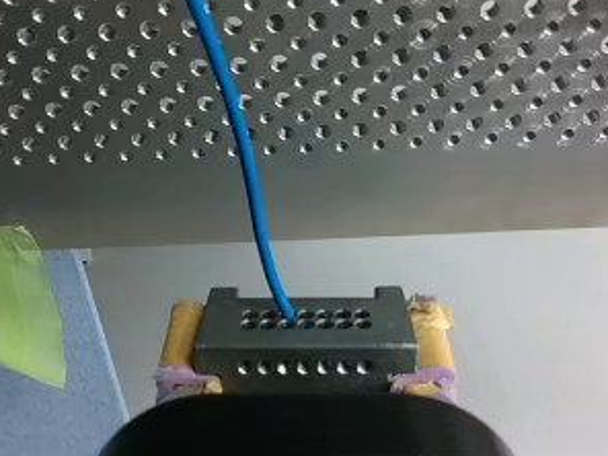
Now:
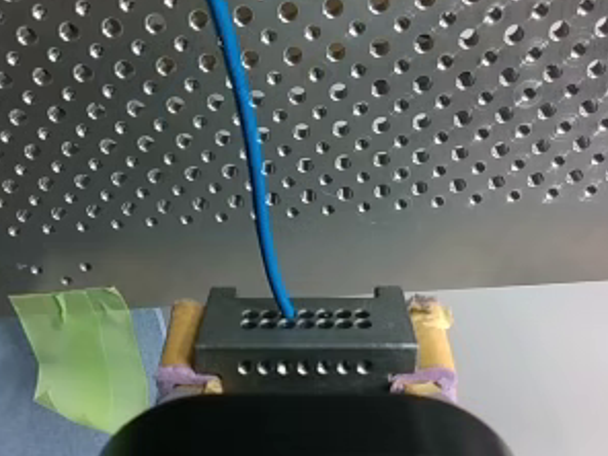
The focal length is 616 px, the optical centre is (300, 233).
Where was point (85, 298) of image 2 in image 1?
out of view
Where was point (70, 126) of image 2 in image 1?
out of view
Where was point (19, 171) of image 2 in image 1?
out of view
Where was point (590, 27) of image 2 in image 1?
out of view
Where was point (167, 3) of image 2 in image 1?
out of view
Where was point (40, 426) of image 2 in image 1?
out of view
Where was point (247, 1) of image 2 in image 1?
out of view
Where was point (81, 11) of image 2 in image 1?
out of view
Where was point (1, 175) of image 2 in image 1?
out of view
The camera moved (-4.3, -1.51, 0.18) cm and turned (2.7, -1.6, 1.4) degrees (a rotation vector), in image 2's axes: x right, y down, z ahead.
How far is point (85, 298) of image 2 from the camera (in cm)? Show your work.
Match in image 1: out of view, so can't triangulate
Depth by eye ≈ 38.6 cm
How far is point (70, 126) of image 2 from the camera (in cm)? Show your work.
Match in image 1: out of view, so can't triangulate
Depth by eye ≈ 31.0 cm
